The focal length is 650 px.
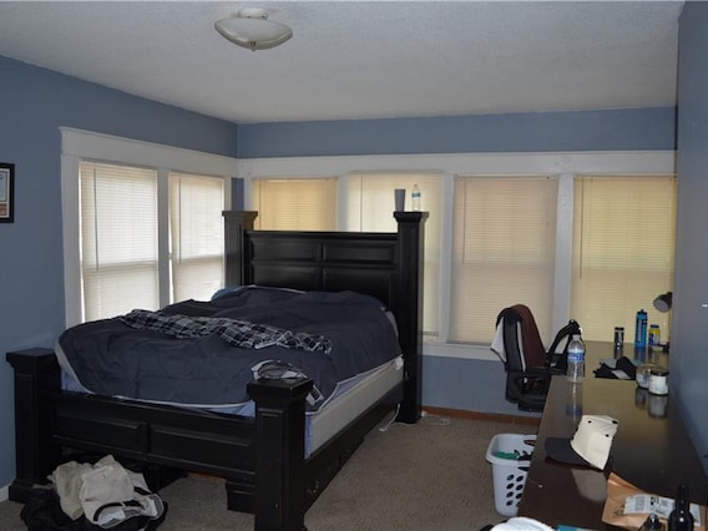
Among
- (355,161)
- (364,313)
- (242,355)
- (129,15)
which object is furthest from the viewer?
(355,161)

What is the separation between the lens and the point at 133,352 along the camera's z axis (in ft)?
10.7

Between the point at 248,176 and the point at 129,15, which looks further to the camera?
the point at 248,176

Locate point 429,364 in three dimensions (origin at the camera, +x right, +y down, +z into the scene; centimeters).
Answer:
(60, 79, 518)

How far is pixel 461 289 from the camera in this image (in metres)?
5.09

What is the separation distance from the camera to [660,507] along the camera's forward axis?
5.20 feet

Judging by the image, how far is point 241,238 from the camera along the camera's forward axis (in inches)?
206

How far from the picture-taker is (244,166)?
5592 mm

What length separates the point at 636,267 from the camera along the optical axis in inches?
185

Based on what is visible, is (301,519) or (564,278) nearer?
(301,519)

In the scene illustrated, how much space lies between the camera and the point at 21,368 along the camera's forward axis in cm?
339

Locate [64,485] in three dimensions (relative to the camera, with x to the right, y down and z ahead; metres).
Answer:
(-1.38, 1.04, 3.06)

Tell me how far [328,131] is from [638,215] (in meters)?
2.48

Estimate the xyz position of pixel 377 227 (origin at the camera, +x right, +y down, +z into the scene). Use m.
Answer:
(0.19, -0.31, 5.26)

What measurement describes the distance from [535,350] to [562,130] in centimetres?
172

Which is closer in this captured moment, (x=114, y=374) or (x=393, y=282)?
(x=114, y=374)

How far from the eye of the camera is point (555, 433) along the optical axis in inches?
87.7

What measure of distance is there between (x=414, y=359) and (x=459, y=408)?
0.65m

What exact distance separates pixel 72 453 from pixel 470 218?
10.5ft

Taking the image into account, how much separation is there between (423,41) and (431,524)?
2351mm

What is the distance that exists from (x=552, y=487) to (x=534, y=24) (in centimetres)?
187

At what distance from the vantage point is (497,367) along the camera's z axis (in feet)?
16.4

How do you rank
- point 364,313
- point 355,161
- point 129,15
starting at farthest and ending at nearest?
1. point 355,161
2. point 364,313
3. point 129,15
